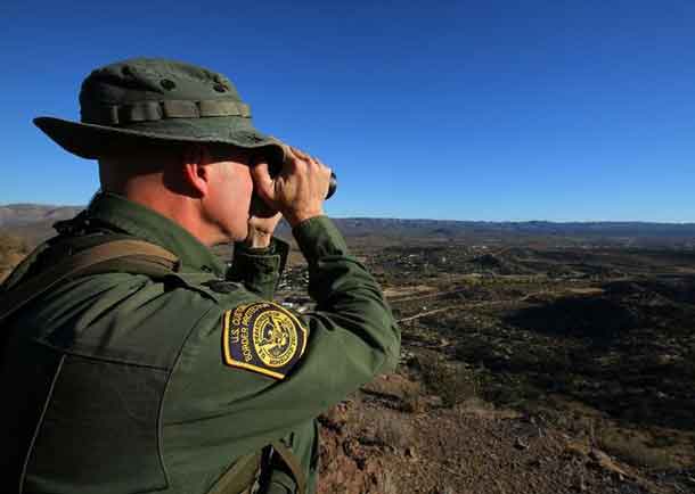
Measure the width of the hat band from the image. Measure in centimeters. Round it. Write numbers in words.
Two centimetres
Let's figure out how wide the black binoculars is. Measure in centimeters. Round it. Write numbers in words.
Eleven centimetres
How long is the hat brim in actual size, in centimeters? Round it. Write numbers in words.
Thirty-one centimetres
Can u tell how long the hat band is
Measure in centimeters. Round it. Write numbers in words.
Twenty-one centimetres
